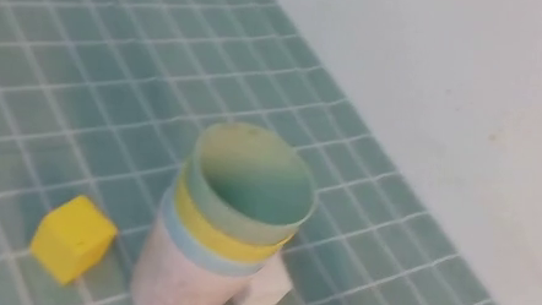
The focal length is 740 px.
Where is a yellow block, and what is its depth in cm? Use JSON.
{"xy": [72, 238], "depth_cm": 45.2}
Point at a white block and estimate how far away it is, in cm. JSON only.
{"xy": [269, 287], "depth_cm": 51.5}
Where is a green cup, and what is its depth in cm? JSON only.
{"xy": [249, 183], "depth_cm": 45.4}
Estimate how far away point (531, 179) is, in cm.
59.5
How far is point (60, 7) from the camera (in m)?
0.639
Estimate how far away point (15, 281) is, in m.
0.454
